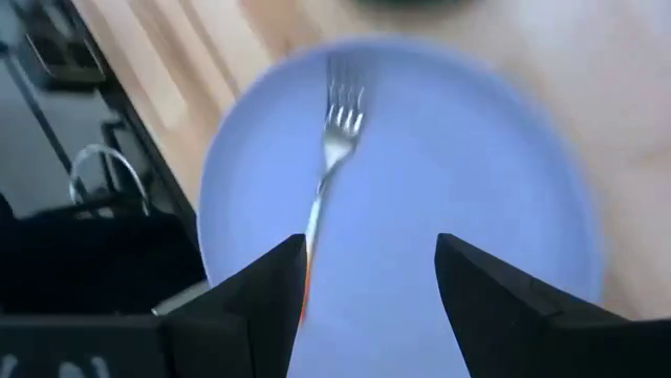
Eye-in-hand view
<question>The fork seen at (338, 125) — how far ahead of the fingertips along the approach axis?</question>
<answer>0.141 m ahead.</answer>
<question>How would you describe where the plate seen at (451, 158) is, relative to the fingers, on all three gripper axes?</question>
<answer>0.059 m to the right, 0.001 m up and 0.109 m forward in the hand's frame.</answer>
<question>Work out how far left or right the fork seen at (338, 125) is from the claw.</question>
<answer>Approximately 0.012 m to the left.</answer>
